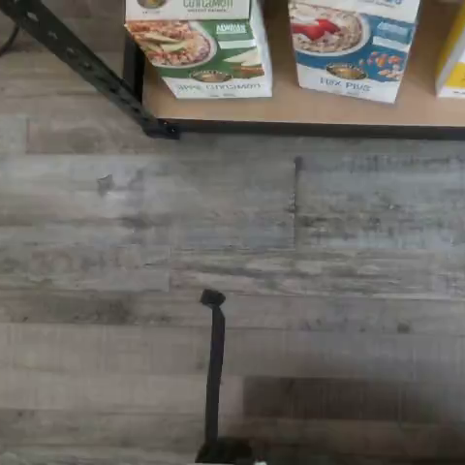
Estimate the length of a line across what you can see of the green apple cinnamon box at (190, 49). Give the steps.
True size ≈ 13.8 cm
Edges: (141, 49), (267, 49)
Apparent size = 267 - 141 = 126 px
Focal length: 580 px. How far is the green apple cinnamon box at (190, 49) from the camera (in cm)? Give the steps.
Distance = focal length · true size / apparent size = 580 · 13.8 / 126 = 63.5 cm
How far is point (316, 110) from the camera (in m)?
0.765
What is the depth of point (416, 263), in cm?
81.6
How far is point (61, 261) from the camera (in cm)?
85.2
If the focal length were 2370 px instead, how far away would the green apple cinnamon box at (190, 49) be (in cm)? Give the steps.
Distance = focal length · true size / apparent size = 2370 · 13.8 / 126 = 259.6 cm
